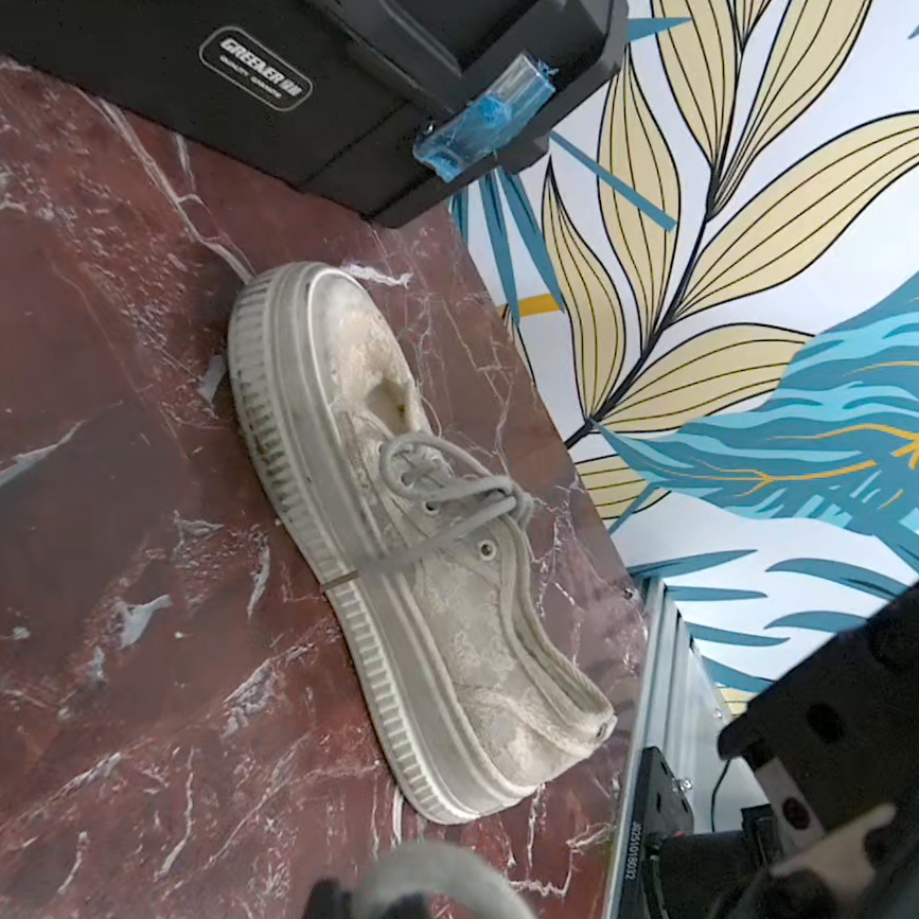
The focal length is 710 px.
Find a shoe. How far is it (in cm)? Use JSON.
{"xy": [402, 520], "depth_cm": 29.9}
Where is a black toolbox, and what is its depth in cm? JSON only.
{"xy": [296, 13], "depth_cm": 28.5}
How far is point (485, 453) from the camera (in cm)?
50.6
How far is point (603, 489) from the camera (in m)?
0.713
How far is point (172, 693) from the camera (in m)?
0.246
